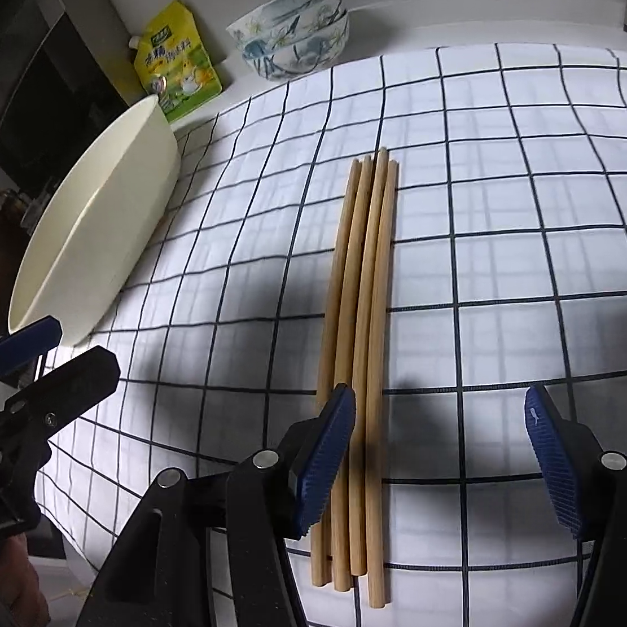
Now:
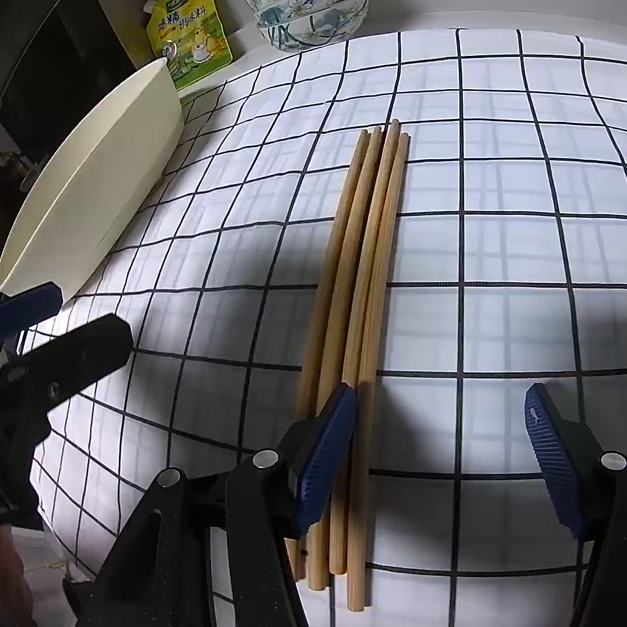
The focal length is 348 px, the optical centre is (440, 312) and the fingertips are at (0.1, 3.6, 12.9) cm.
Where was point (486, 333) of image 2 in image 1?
[481, 349]
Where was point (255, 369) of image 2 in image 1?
[273, 395]
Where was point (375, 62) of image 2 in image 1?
[360, 87]
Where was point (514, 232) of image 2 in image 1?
[503, 250]
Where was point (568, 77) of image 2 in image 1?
[548, 87]
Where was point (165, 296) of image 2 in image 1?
[180, 330]
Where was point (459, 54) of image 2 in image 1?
[440, 73]
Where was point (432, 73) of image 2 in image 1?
[416, 95]
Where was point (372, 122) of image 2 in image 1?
[362, 150]
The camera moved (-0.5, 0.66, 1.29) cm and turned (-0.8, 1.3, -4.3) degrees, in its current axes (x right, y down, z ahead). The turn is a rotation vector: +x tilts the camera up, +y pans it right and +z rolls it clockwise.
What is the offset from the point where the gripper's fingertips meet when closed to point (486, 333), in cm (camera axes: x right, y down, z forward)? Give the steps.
Match in image 1: (481, 349)
Lens distortion: small
Corrected for the turn = (481, 349) rotated by (0.8, -1.3, 4.3) degrees = (470, 347)
Parallax in x = 470 − 486 = -16 px
Pixels from centre = 470 − 440 = 30 px
Depth = (focal length × move right − pixels from centre × move ahead) ÷ parallax = (348 × (-0.5) − 30 × 1.29) ÷ (-16) = (-174 − 38.7) ÷ (-16) = -212.7 ÷ (-16) = 13.3 cm
Right of the camera = (x − centre x) × depth ÷ focal length = (486 − 440) × 13.3 ÷ 348 = 1.8 cm
Down from the camera = (y − centre y) × depth ÷ focal length = (333 − 312) × 13.3 ÷ 348 = 0.8 cm
From the fingertips = (right, down, depth) − fingertips = (1.8, 0.8, 13.3) − (0.1, 3.6, 12.9) = (1.7, -2.8, 0.4) cm
Between the fingers? no
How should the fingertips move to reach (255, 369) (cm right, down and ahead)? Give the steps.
Match in image 1: (273, 395)
Lens distortion: too large to triangulate
Estimated depth ≈ 13.9 cm
Right of the camera ≈ -8.3 cm
Down from the camera ≈ 2.6 cm
From the fingertips = (right, down, depth) − fingertips = (-8.3, 2.6, 13.9) − (0.1, 3.6, 12.9) = (-8.4, -1.0, 1.0) cm
Between the fingers? no
